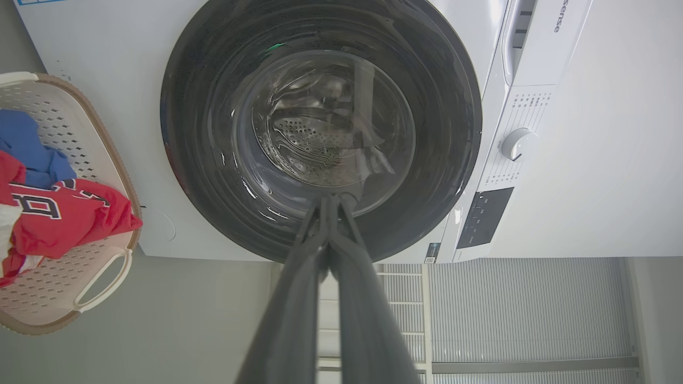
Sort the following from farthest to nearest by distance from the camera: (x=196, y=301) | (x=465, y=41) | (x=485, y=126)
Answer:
1. (x=196, y=301)
2. (x=485, y=126)
3. (x=465, y=41)

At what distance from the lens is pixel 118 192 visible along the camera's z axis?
434 mm

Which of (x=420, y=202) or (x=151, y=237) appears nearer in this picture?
(x=420, y=202)

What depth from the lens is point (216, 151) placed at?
430 millimetres

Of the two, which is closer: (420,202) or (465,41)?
(465,41)

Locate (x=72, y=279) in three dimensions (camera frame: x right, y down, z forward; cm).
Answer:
(-40.9, 14.5, 38.2)

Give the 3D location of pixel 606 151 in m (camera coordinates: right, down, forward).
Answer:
(0.529, -0.067, 0.489)

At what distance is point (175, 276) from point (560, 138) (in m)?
1.038

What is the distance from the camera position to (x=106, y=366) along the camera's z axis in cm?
54.7

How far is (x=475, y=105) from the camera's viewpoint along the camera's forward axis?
0.371 metres

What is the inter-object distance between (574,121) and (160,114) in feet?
2.293

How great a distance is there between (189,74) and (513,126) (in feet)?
1.689

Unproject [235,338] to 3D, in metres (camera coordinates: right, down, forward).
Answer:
(-0.482, 0.717, 1.209)

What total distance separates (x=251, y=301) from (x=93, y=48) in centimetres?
131.6

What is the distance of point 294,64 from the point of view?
0.401 meters

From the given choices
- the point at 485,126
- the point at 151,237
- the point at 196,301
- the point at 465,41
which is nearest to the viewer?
the point at 465,41

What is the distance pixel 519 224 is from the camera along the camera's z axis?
594 mm

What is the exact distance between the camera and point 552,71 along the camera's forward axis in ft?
1.293

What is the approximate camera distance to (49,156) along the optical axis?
0.371 meters

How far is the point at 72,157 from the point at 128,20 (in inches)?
9.24

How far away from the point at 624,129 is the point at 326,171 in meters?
0.573

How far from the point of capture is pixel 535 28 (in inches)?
13.99
